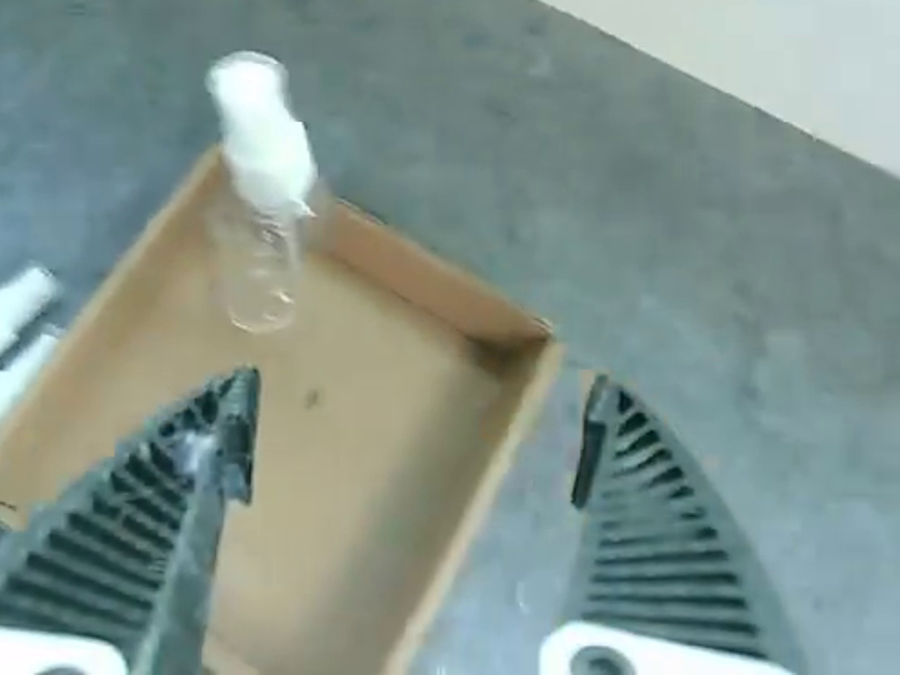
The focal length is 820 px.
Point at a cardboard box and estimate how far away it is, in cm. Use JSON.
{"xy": [404, 384], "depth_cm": 32.6}
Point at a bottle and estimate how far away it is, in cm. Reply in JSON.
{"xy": [271, 206], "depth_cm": 24.4}
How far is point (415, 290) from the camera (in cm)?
33.0
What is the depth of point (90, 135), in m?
0.356
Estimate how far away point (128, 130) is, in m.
0.358
